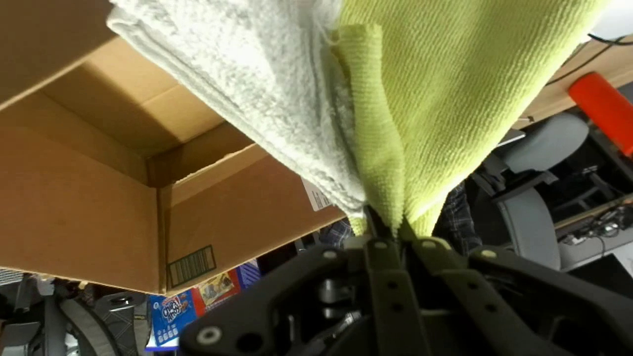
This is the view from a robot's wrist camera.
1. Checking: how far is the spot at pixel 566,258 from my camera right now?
8.2 ft
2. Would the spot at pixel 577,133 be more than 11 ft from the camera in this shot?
no
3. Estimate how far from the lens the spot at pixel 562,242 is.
8.3 ft
